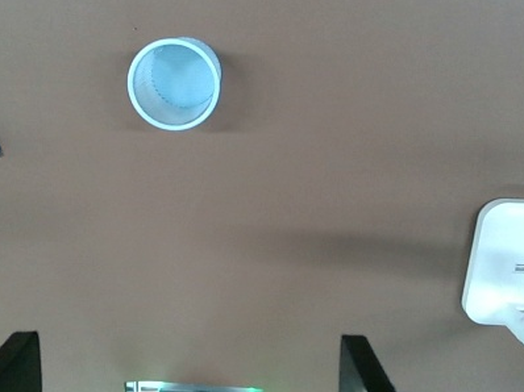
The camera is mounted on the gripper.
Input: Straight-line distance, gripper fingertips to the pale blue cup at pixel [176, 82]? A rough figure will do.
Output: 45 centimetres
